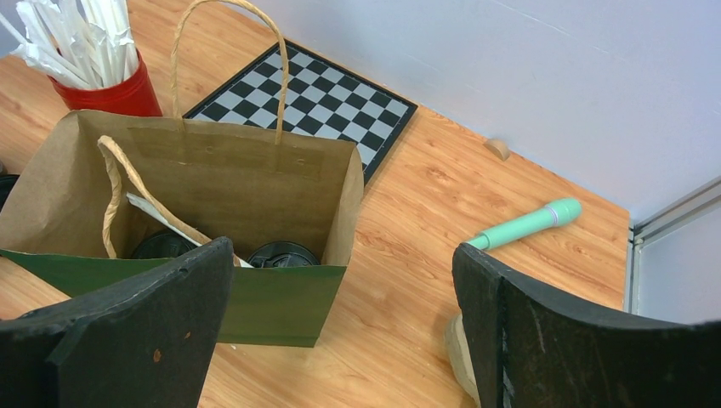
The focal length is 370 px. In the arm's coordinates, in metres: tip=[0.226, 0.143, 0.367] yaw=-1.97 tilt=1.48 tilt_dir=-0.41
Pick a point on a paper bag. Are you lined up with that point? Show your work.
Paper bag: at (258, 186)
Going straight down, the gripper lands at: (299, 382)
Offset right in the image ≈ -0.061 m
Offset up in the image ≈ 0.139 m
Image right, in the arm's axes = (cos(yaw), sin(yaw)) = (cos(-1.97), sin(-1.97)) = (-0.389, -0.921)
Image up, in the arm's axes = (-sin(yaw), cos(yaw)) = (0.921, -0.389)
Move = offset right × image right + offset up × image up = -0.061 × (-0.389, -0.921) + 0.139 × (0.921, -0.389) = (0.152, 0.002) m
Target = tip + move = (0.226, 0.143) + (0.152, 0.002) = (0.378, 0.145) m
Distance to move = √(0.152² + 0.002²) = 0.152 m
Lined up (within 0.02 m)? 0.152 ≥ 0.02, so no
